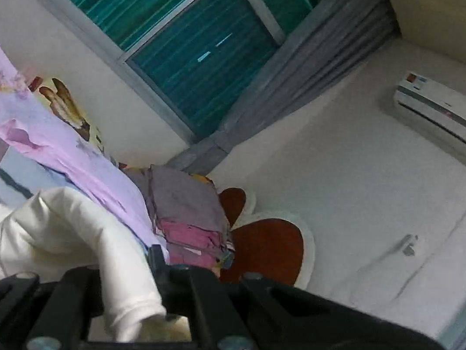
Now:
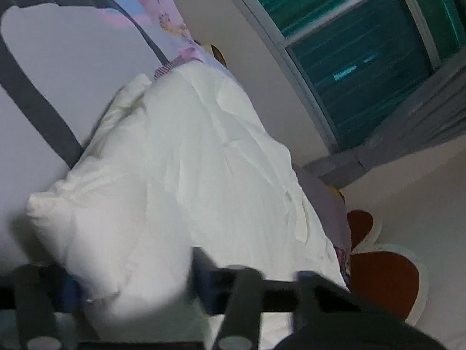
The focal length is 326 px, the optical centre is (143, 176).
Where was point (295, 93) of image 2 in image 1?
[143, 100]
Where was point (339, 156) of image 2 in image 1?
[197, 145]
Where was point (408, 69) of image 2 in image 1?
[252, 50]
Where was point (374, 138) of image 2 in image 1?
[228, 121]
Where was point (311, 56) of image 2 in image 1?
[153, 62]
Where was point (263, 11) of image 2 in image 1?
[100, 31]
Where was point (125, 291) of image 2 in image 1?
out of view
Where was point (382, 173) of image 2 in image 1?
[245, 149]
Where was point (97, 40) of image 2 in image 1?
out of view
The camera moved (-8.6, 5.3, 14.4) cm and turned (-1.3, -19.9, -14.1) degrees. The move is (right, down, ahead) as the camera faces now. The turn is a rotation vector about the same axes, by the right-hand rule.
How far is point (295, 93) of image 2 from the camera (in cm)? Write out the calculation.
Match in image 1: (143, 100)
Lens distortion: too large to triangulate
Depth by eye ~ 160.1 cm
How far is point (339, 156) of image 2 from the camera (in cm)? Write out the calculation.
Match in image 1: (197, 145)
Lens distortion: too large to triangulate
Depth by eye ~ 166.4 cm
